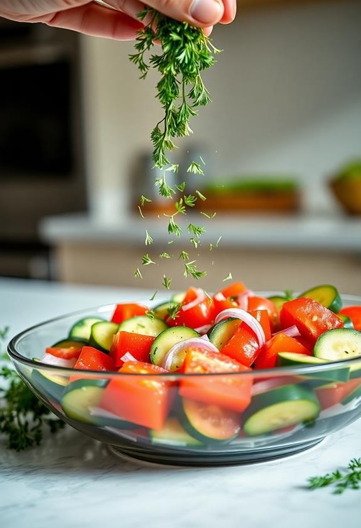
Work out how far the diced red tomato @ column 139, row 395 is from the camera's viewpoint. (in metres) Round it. Its depth is about 0.59 metres.
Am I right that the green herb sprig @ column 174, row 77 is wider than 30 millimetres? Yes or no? yes
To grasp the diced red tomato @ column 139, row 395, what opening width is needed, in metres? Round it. Maybe 0.04 metres.
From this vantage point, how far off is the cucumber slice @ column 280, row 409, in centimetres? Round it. Depth: 59 centimetres.
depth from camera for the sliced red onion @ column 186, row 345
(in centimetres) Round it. About 63 centimetres.
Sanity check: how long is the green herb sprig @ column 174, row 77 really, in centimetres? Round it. Looks like 9 centimetres.
